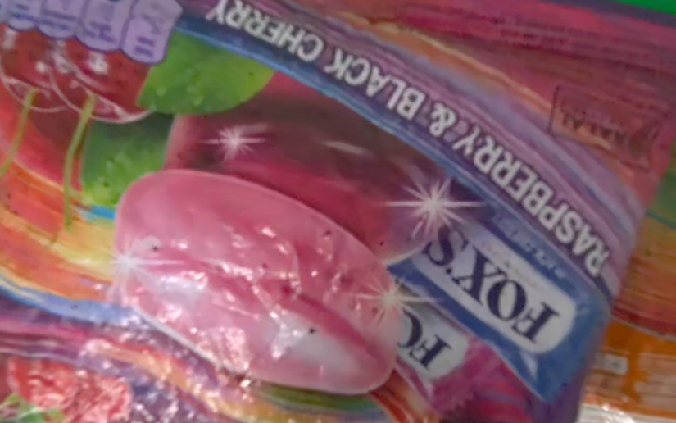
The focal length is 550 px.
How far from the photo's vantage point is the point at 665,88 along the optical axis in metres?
0.10

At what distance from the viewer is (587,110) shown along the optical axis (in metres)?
0.10

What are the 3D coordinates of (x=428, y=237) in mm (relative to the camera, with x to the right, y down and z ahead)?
(16, 4, 95)

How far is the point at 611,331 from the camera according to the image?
0.11 m

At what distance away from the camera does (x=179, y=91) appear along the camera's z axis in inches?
3.91

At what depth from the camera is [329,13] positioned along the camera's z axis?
0.338 ft

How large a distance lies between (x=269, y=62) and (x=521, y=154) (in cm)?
4.7

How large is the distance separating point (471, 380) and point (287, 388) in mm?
33

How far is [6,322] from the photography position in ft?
0.34

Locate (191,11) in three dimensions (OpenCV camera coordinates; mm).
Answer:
(-25, -32, 102)

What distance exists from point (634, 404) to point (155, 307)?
0.10 m

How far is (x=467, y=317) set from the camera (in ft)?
0.31

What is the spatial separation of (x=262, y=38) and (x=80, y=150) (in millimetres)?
36

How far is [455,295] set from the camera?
0.312 feet

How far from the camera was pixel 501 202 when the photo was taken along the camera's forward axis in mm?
96

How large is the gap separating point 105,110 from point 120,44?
0.01 m

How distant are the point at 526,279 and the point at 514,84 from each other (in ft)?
0.11

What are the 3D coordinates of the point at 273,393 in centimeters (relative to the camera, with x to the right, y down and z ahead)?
(-1.1, 3.1, 9.8)
